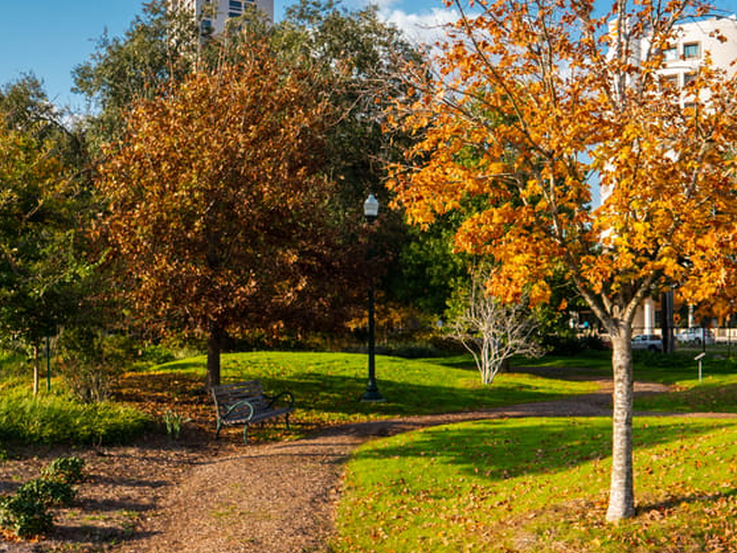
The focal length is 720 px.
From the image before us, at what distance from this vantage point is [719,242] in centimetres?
632

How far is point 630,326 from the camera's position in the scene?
768 cm

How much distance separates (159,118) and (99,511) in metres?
10.7

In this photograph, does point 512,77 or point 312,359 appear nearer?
point 512,77

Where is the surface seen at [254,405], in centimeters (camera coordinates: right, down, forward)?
(-239, 274, 1538)

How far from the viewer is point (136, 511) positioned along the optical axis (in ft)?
31.6

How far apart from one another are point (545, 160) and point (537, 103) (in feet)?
2.06

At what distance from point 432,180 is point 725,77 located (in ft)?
11.3

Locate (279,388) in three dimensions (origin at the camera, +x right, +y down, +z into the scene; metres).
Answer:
(-2.38, 3.06, 19.75)

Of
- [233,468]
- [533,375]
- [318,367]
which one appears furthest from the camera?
[533,375]

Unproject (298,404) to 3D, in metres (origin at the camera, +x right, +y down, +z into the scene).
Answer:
(-1.74, 3.23, 18.20)

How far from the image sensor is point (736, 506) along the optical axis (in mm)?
7209

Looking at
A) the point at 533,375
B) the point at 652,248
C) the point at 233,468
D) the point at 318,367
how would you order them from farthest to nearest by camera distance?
the point at 533,375, the point at 318,367, the point at 233,468, the point at 652,248

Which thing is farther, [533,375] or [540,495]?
[533,375]

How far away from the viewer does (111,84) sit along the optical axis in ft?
113

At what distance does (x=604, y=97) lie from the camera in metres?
7.21

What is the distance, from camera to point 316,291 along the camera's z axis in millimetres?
17022

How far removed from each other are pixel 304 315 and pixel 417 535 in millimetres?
8896

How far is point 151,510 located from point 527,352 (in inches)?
783

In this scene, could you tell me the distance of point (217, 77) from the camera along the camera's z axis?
19.2m

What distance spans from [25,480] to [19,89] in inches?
1265

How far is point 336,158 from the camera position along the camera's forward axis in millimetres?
33787

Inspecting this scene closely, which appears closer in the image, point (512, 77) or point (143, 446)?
point (512, 77)
